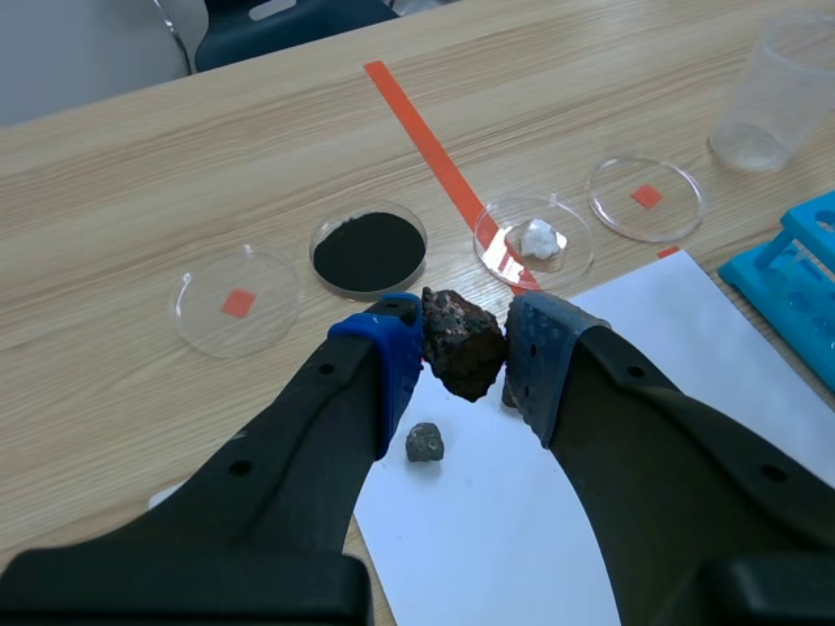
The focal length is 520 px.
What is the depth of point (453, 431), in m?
0.321
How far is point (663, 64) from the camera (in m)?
0.506
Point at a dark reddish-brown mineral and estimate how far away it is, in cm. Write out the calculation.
Location: (459, 342)
Edge pixels: (463, 296), (465, 399)
Size in pixels = sqrt((465 - 463)**2 + (399 - 296)**2) = 103 px
Physical size ~ 2.9 cm
Distance from the camera = focal length * physical size / size in pixels = 520 * 2.9 / 103 = 14.6 cm
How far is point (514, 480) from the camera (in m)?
0.304
